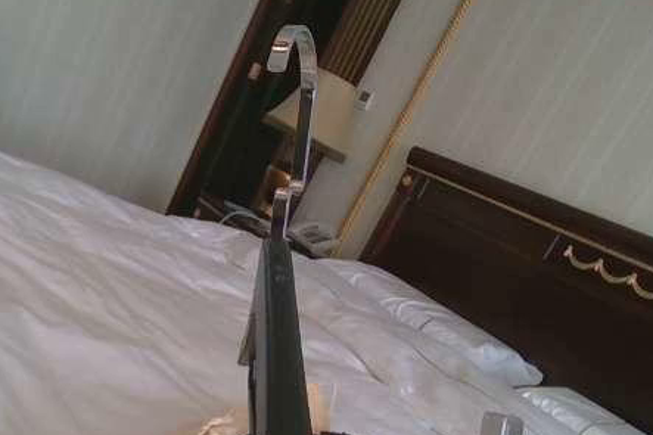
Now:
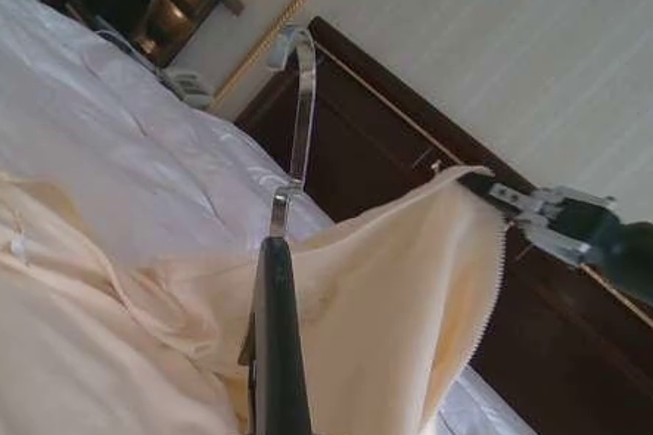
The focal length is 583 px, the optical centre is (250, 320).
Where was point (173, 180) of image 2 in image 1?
[325, 351]
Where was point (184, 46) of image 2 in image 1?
[300, 200]
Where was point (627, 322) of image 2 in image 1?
out of view
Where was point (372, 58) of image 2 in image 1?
[475, 170]
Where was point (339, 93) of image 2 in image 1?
[451, 206]
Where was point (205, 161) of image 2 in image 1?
[347, 321]
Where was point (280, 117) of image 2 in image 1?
[401, 242]
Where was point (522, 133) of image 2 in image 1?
[651, 201]
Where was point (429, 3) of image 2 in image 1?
[517, 108]
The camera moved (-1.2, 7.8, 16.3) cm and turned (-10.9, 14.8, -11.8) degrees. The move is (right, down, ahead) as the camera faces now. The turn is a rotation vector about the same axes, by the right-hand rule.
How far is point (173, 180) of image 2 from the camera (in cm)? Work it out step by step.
Same point in image 1: (325, 351)
Lens distortion: small
Without the rotation = (325, 351) rotated by (10.9, -14.8, 11.8) degrees = (178, 239)
Shift in y = 239 - 180 = 59 px
Pixels from centre = 239 - 320 = -81 px
Depth = (focal length * move down - pixels from centre * move ahead) / shift = (583 * 7.8 - (-81) * 16.3) / 59 = (4547.4 - (-1320.3)) / 59 = 5867.7 / 59 = 99.5 cm
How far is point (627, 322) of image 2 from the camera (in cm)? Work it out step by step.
Same point in image 1: out of view, so can't triangulate
Depth: about 167.9 cm
